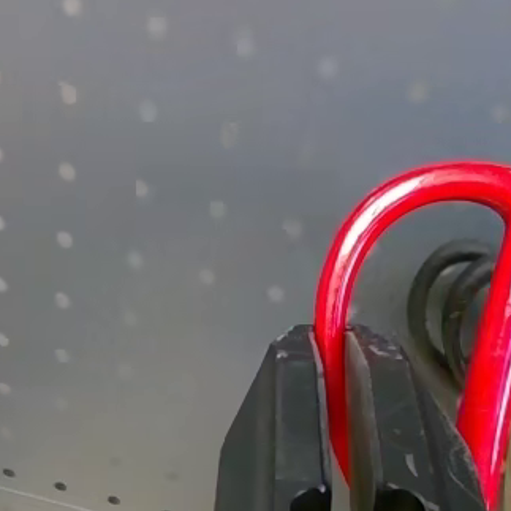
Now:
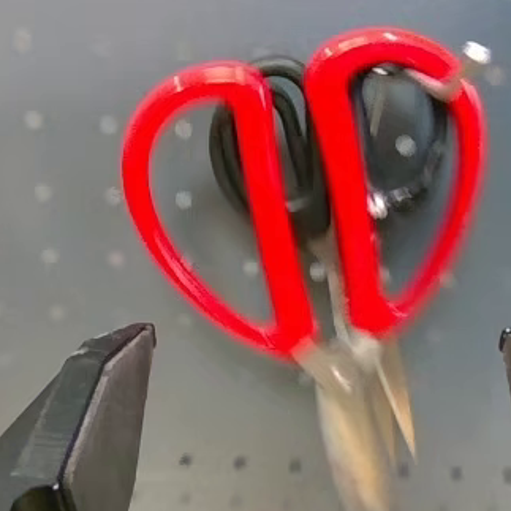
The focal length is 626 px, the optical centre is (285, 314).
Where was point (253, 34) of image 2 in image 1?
hidden
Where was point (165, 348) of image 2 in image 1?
hidden
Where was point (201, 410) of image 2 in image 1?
hidden
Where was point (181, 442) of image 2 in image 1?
out of view
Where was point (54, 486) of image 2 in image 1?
on the gripper
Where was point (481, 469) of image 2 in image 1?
out of view
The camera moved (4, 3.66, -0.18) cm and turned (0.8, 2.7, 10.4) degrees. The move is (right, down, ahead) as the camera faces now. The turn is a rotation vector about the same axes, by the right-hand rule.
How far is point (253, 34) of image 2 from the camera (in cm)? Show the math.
Match in image 1: hidden, so can't triangulate
Depth by eye ≈ 18.3 cm
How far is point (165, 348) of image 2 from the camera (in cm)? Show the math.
Match in image 1: hidden, so can't triangulate
Depth by eye ≈ 23.5 cm
